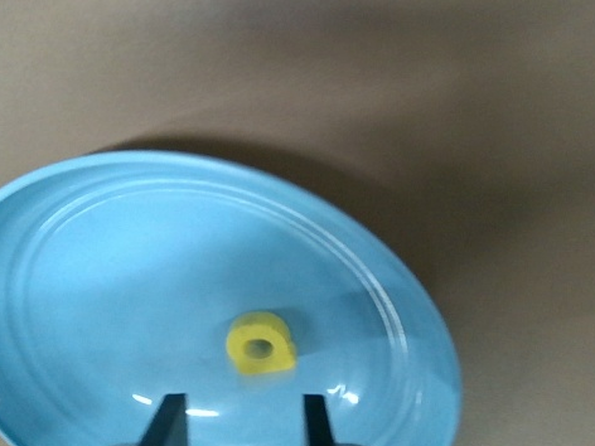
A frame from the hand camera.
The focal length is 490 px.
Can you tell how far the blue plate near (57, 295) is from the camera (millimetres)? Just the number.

188

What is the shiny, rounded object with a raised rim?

It looks like a plate or shallow dish.

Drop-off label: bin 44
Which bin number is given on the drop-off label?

The drop-off label gives bin 44.

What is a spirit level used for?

A spirit level is used to check whether a surface is perfectly horizontal or vertical.

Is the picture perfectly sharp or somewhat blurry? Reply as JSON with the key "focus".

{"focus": "somewhat blurry"}

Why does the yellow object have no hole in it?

It does have a hole.

